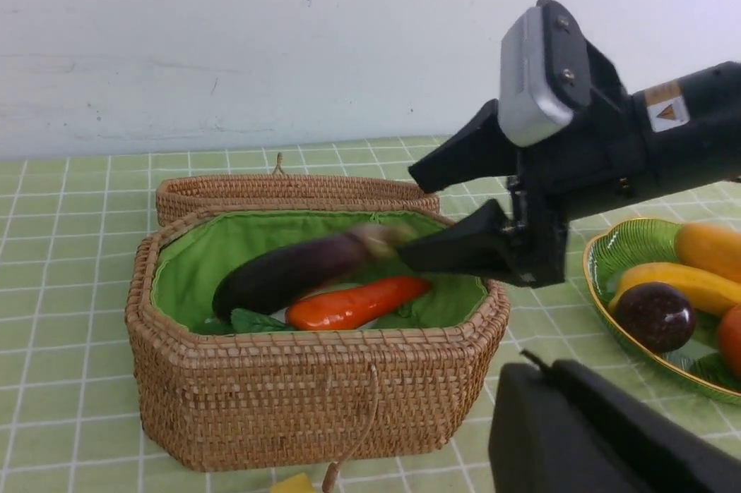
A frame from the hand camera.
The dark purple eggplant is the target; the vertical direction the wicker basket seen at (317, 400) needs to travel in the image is up.
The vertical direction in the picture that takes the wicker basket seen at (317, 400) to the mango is up.
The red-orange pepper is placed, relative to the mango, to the left in this shot.
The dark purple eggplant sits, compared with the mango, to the left in the photo.
